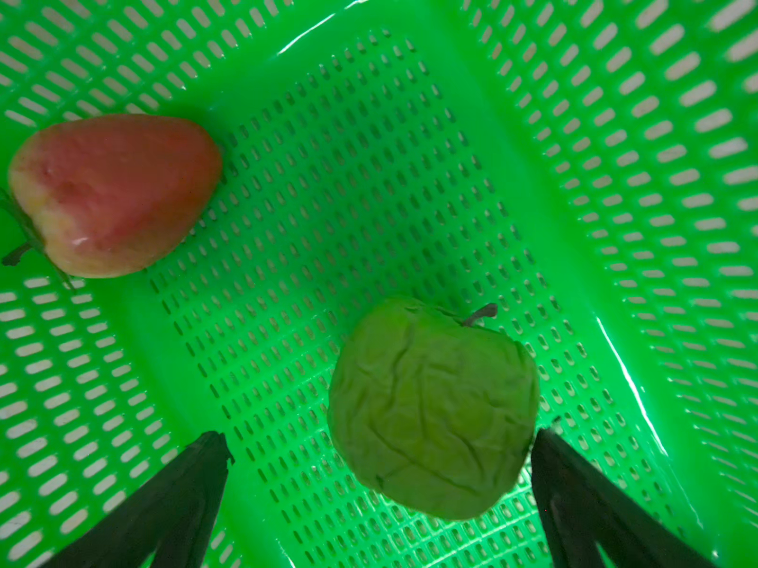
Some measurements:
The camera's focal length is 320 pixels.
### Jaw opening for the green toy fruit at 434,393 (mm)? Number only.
58

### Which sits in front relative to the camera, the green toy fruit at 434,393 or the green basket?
green toy fruit

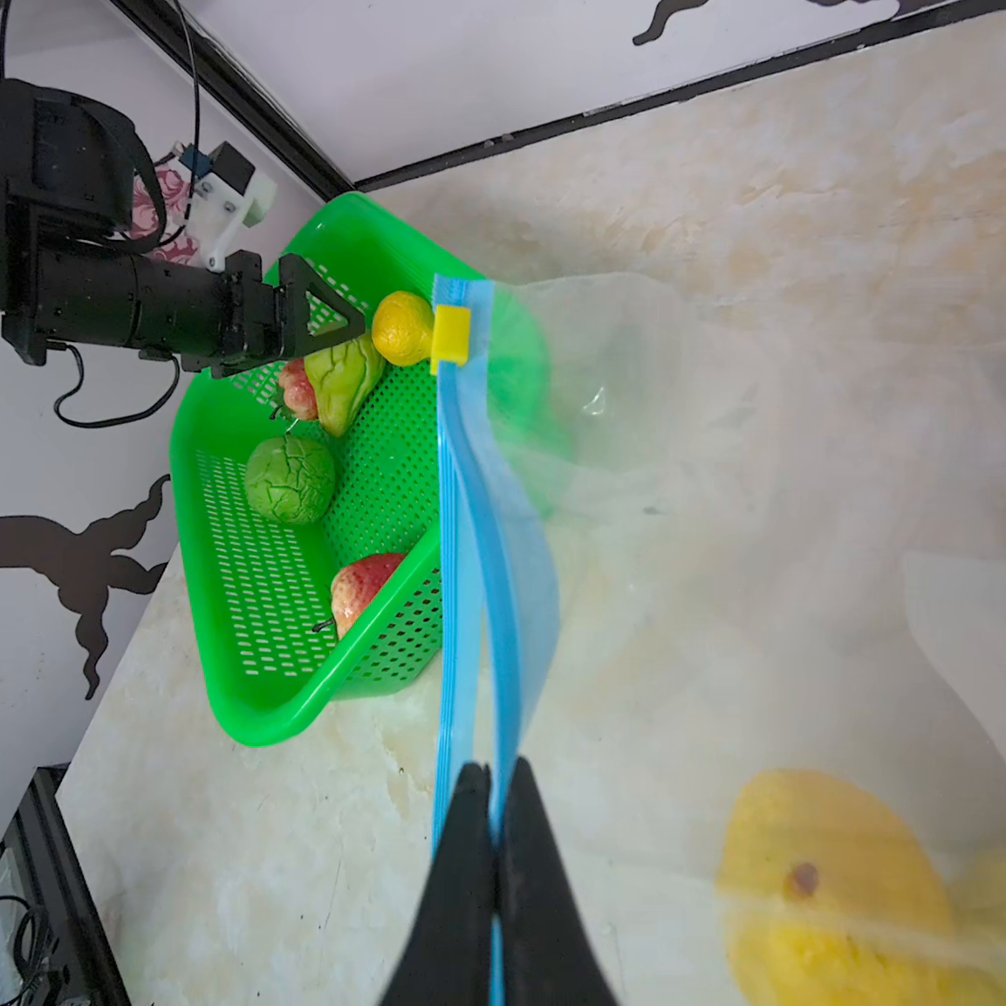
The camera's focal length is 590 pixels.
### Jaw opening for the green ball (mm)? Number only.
68

